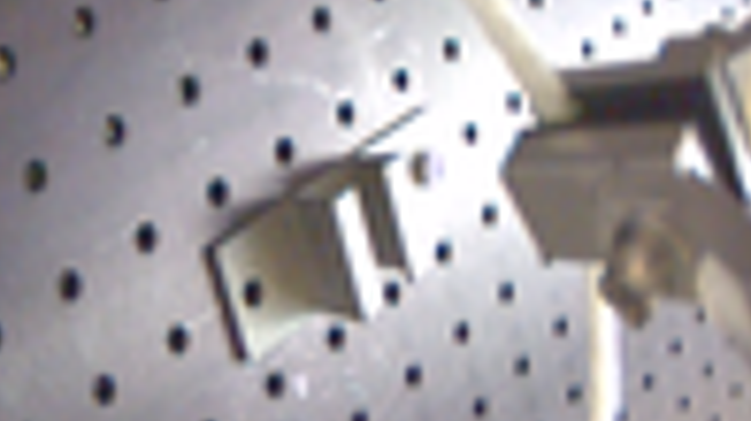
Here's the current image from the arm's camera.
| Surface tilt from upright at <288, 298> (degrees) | 90 |
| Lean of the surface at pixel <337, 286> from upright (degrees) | 0 |
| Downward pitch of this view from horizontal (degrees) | 55 |
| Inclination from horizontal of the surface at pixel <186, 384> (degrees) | 0 |
